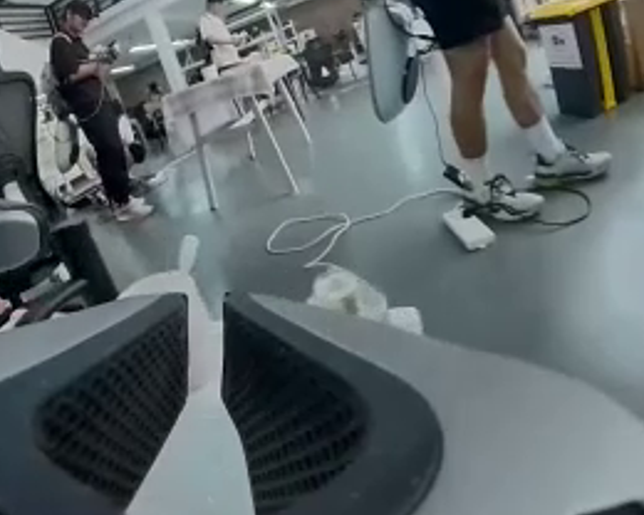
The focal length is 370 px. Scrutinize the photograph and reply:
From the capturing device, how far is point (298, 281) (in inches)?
54.26

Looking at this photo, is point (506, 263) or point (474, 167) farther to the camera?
point (474, 167)

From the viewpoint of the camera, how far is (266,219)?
1.91m

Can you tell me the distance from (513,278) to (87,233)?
1084 millimetres

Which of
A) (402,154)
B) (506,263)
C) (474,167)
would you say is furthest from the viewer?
(402,154)

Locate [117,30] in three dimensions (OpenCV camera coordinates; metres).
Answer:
(-3.647, -3.997, 5.231)

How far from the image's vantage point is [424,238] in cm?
139.6

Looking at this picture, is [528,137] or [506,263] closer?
[506,263]

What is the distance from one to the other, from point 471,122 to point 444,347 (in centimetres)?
126.4

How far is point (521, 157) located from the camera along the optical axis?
1.66 m

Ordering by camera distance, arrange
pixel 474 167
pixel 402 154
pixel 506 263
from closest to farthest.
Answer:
1. pixel 506 263
2. pixel 474 167
3. pixel 402 154

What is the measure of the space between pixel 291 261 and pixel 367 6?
974 mm

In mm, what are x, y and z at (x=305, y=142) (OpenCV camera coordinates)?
(-110, -938, 3066)

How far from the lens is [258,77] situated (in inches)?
66.17

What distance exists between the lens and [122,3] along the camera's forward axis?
4.88m

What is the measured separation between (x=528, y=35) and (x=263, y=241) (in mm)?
4205

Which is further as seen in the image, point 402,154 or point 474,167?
point 402,154

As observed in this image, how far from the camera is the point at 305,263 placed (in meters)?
1.46

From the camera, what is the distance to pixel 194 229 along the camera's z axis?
202.9cm

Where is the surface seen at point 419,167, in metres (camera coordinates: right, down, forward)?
(0.511, -0.435, 1.945)

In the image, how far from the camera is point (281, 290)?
1346 millimetres

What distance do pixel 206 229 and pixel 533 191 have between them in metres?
1.52

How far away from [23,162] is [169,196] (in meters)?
1.72
